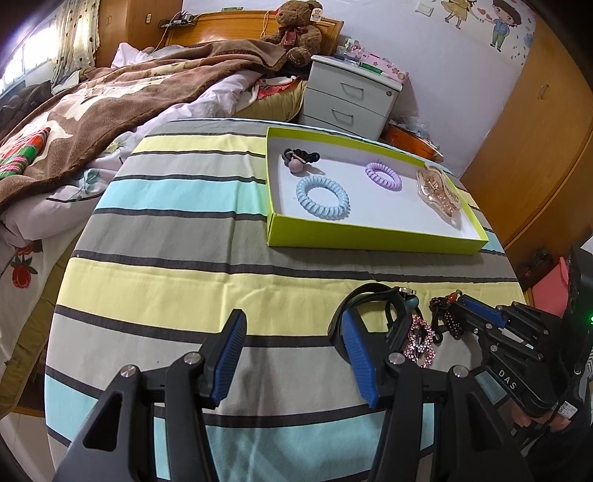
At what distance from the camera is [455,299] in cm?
17.1

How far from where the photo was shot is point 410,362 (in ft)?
0.231

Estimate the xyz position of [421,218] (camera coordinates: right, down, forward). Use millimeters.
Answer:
(157, -45, 246)

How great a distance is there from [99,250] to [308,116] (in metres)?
1.042

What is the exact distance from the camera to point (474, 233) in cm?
23.8

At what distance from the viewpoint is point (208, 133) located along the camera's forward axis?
0.870 ft

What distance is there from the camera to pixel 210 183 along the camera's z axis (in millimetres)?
207

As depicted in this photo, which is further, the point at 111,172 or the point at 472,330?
the point at 111,172

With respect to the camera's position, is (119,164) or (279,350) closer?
(279,350)

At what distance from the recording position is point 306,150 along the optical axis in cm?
26.0

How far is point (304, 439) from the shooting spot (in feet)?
0.342

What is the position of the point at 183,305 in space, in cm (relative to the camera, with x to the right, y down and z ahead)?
(-7.3, 3.3, 13.7)

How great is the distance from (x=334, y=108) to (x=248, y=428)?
1.080 meters

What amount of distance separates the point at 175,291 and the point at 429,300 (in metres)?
0.213

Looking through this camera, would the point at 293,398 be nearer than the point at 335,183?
Yes

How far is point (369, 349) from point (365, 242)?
117 millimetres

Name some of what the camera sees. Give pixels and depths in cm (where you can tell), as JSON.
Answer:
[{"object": "brown blanket", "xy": [111, 100]}, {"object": "white nightstand", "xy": [352, 96], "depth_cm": 77.6}, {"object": "wristband", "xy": [374, 304], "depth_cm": 16.9}, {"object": "striped cloth", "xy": [178, 237], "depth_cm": 16.5}, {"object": "wooden wardrobe", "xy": [537, 130]}]

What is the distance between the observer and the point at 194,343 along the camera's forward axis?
0.125 metres
